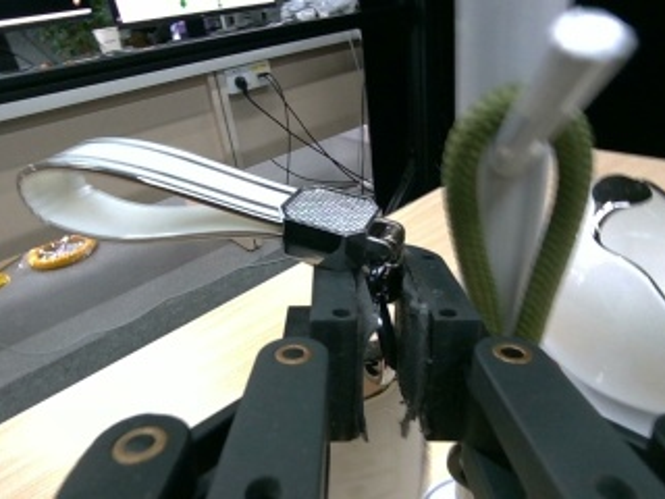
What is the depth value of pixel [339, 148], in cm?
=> 200.6 centimetres from the camera.
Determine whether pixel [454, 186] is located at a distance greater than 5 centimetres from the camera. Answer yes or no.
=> yes
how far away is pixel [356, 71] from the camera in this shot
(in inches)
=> Estimated at 72.3 inches.
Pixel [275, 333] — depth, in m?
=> I'd estimate 0.348 metres.
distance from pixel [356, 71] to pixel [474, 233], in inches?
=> Approximately 74.2 inches.
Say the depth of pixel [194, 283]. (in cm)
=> It's roughly 165.0 centimetres from the lens.
